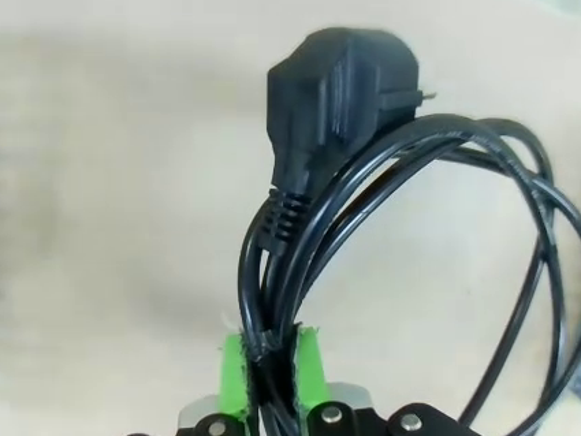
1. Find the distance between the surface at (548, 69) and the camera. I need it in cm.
Approx. 30.8 centimeters
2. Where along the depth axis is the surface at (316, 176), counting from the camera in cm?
Approx. 13.2 centimeters
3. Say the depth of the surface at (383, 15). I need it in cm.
Approx. 28.1 centimeters
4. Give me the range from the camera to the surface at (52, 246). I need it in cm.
Approx. 27.4 centimeters
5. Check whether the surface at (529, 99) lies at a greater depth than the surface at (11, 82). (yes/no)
Yes
